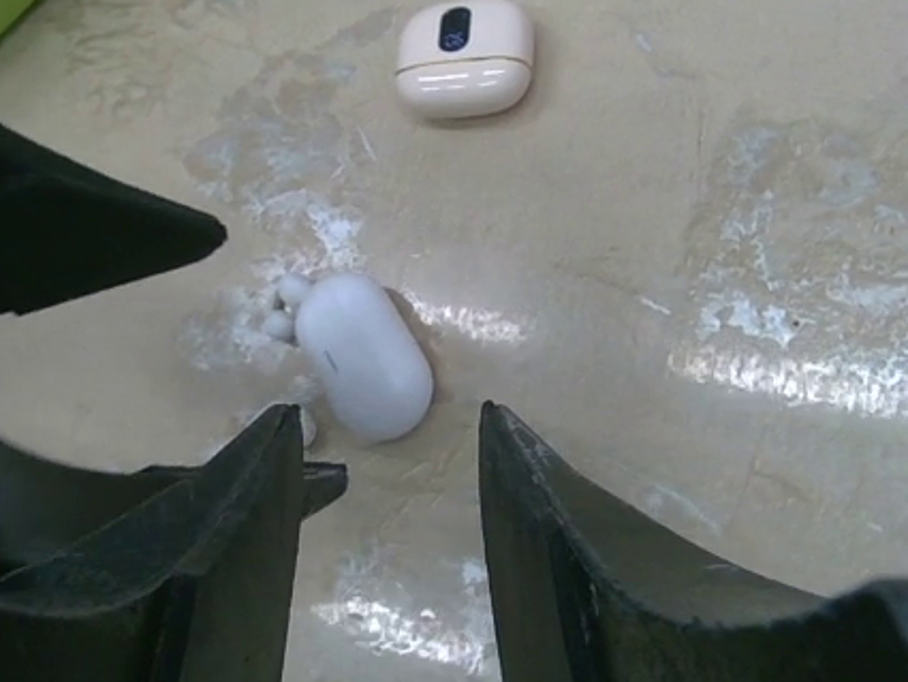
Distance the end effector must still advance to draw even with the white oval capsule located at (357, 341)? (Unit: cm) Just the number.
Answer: 10.8
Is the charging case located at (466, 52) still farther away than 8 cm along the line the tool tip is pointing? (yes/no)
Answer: yes
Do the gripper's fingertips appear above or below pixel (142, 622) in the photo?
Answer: above
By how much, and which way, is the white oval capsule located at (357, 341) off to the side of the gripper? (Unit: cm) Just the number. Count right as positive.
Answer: -1.2
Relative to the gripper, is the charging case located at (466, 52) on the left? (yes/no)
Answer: no
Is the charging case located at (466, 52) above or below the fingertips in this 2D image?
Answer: above
